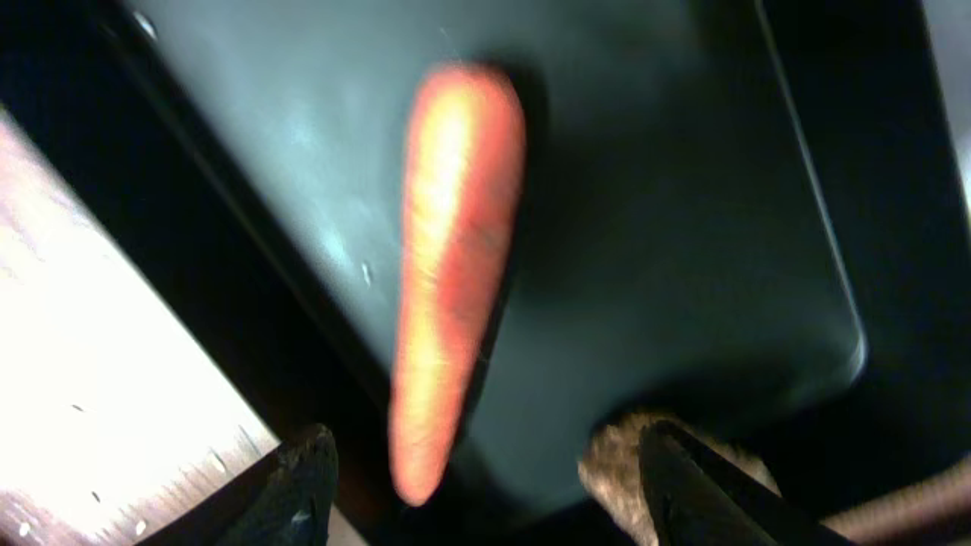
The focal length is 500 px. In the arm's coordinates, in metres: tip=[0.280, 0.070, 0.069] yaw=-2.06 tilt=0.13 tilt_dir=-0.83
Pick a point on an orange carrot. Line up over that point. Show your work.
Orange carrot: pixel (452, 310)
Going straight down, the gripper lands at: (478, 332)
Gap right in the picture ≈ -0.007 m
Gap up in the picture ≈ 0.007 m
Picture right, in the arm's axes = (cos(yaw), sin(yaw)) = (cos(-2.06), sin(-2.06)) = (-0.470, -0.883)
Picture up, in the arm's axes = (-sin(yaw), cos(yaw)) = (0.883, -0.470)
Move = gap right * picture right + gap up * picture up = -0.007 * (-0.470, -0.883) + 0.007 * (0.883, -0.470) = (0.009, 0.003) m
Target = tip + move = (0.280, 0.070) + (0.009, 0.003) = (0.289, 0.073) m
Length of the move = sqrt(0.009^2 + 0.003^2) = 0.009 m
Lined up to begin with (within 0.02 m)? 0.009 < 0.02, so yes
